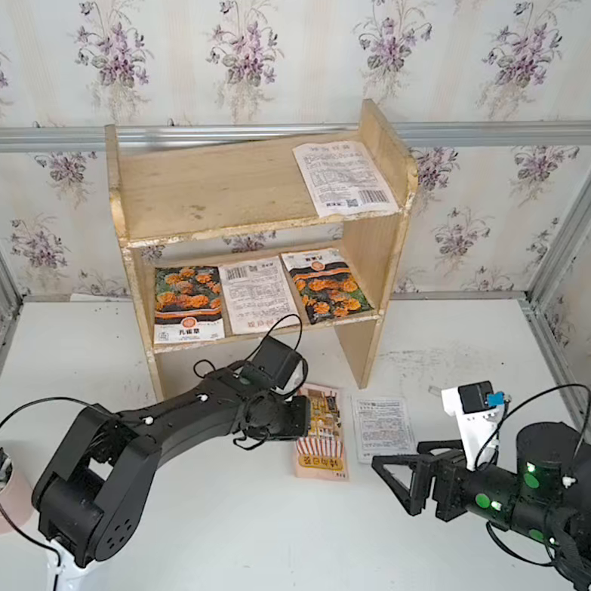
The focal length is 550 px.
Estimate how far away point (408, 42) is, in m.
0.89
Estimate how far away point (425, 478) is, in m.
0.57
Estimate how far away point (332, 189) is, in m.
0.76
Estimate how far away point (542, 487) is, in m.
0.50
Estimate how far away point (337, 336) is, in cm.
116.6
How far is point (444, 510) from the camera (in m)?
0.58
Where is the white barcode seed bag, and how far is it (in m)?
(337, 175), 0.782 m
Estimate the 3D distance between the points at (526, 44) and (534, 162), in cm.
22.5
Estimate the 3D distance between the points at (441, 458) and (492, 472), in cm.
5.4
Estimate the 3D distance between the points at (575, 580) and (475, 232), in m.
0.83
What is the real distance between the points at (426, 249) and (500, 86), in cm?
34.8
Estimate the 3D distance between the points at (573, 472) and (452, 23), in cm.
72.9
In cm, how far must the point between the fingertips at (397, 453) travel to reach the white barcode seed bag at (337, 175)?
39.3
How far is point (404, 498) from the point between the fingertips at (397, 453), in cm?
9.1
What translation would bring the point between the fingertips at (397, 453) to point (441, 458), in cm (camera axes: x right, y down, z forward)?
2.2, -1.3, -9.7
